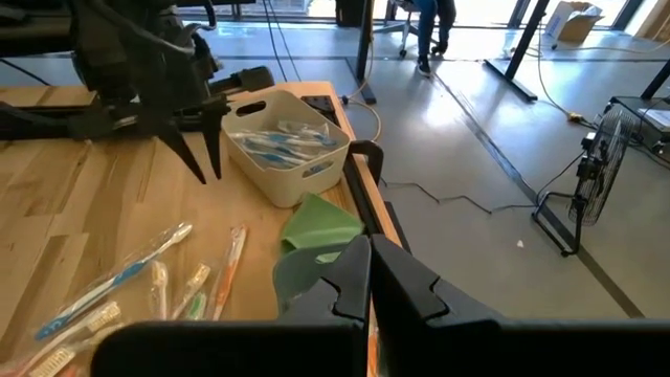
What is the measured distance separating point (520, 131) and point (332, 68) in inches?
59.90

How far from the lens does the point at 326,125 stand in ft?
1.684

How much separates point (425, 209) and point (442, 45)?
2.065m

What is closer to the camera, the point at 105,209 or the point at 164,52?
the point at 164,52

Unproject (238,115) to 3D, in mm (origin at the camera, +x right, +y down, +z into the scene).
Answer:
(-175, -123, 575)

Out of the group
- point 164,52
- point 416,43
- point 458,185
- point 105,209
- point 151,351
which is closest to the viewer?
point 151,351

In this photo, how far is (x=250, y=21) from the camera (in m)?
3.369

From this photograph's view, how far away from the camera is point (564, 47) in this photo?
3.743m

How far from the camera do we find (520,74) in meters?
3.077

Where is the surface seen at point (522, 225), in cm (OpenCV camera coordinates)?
(91.7, 18.9, 169.6)

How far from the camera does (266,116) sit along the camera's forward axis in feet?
1.982

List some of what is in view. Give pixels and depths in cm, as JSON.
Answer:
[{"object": "white bin", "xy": [283, 147], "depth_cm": 52.4}]

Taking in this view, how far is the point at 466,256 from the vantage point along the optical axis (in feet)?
5.001

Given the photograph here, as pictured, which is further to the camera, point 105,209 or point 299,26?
point 299,26

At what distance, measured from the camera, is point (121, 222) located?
17.77 inches

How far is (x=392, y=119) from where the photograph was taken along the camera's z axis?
232.4 centimetres

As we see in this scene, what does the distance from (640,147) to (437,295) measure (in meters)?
3.165

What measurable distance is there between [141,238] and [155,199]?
0.230ft
